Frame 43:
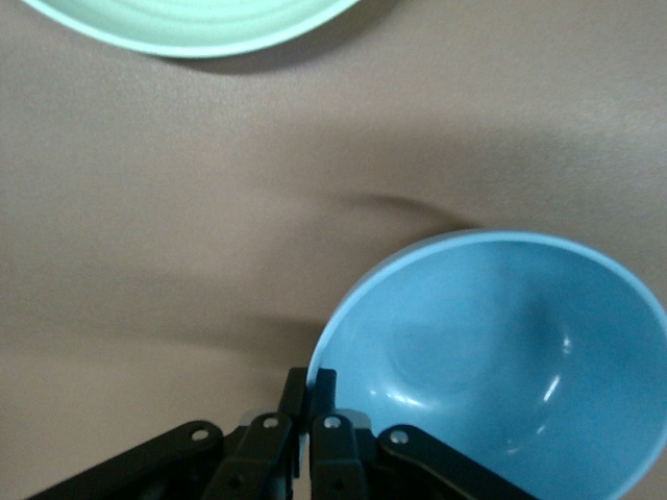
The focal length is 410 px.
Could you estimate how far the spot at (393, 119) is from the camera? Somewhere near 16.8 cm.
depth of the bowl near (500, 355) Maybe 18.9 cm.
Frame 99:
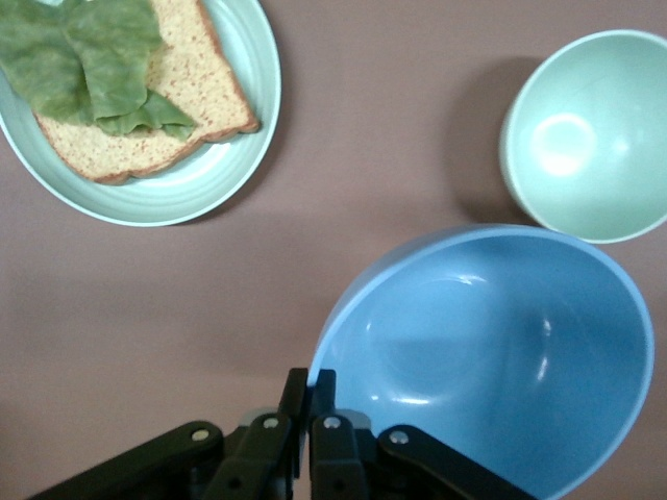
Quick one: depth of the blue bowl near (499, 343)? Roughly 19.0 cm.
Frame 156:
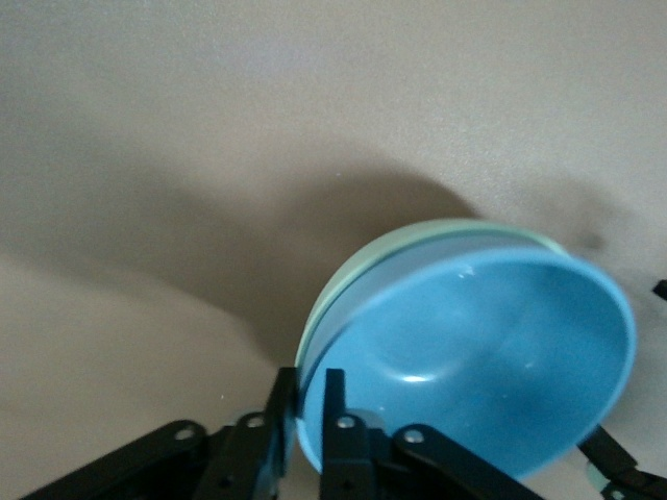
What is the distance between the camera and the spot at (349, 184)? Depth: 19.4 cm.
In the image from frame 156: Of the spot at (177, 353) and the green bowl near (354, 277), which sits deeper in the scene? It would be the spot at (177, 353).
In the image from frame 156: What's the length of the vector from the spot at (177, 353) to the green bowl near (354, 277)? Straight line: 12.1 cm.
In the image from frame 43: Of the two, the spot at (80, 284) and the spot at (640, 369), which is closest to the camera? That would be the spot at (640, 369).
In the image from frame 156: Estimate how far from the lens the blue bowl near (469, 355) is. That's 19.4 cm.
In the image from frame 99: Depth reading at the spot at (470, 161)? It's 31.8 cm away.
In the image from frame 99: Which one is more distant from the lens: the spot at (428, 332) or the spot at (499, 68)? The spot at (499, 68), by depth.
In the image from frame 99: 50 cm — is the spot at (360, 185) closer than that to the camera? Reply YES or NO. YES
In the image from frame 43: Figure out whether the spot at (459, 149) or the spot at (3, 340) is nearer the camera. The spot at (459, 149) is closer to the camera.
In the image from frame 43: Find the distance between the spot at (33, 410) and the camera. Roughly 22.1 cm from the viewpoint.
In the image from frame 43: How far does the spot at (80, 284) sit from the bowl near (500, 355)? It's about 20.5 cm.
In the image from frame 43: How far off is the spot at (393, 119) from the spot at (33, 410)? Roughly 24.4 cm.
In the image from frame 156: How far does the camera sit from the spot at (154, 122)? Its depth is about 17.7 cm.
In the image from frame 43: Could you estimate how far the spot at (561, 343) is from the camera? The depth is 17.5 cm.
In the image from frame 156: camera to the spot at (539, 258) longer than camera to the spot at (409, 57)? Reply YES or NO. NO
